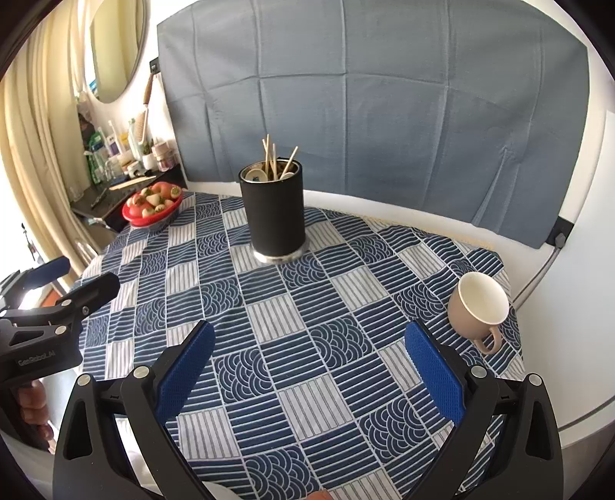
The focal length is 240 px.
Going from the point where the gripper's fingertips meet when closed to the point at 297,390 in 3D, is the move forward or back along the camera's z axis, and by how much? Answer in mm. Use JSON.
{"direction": "forward", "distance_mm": 142}

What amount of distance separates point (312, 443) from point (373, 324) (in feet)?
0.640

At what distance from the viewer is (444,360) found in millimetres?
73

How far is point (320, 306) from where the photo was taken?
1.204ft

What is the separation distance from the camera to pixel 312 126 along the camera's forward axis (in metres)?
0.490

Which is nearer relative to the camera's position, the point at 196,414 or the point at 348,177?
the point at 196,414

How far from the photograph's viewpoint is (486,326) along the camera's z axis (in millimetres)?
246

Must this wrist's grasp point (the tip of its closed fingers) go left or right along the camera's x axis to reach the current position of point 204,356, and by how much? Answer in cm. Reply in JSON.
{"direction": "left", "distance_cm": 4.9}

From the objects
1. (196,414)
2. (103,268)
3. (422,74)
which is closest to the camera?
(196,414)

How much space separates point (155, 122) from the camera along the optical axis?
630 millimetres

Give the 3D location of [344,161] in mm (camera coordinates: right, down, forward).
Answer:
(90, -221, 523)

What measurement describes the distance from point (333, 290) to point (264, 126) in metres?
0.435

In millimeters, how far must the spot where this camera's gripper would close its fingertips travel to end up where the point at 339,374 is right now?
202

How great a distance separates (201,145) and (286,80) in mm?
359

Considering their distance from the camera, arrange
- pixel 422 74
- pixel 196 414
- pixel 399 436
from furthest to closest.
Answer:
pixel 422 74 → pixel 196 414 → pixel 399 436

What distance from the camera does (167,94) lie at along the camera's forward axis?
53.5cm

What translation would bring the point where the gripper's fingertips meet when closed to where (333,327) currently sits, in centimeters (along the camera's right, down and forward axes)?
(3.9, 7.0, 21.0)

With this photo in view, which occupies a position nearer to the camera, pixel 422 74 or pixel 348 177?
pixel 422 74

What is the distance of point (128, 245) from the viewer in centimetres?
50.9

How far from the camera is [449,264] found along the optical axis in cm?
40.3

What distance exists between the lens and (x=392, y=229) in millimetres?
489

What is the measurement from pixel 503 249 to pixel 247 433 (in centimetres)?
67.7

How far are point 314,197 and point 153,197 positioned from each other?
1.391 feet

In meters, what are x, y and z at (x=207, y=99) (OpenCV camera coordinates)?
(-0.278, -0.437, 0.518)

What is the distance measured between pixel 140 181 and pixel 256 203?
0.617 metres

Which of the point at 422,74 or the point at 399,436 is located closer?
the point at 399,436

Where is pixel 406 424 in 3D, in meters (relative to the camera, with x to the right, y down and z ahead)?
(0.125, 0.213, 0.223)
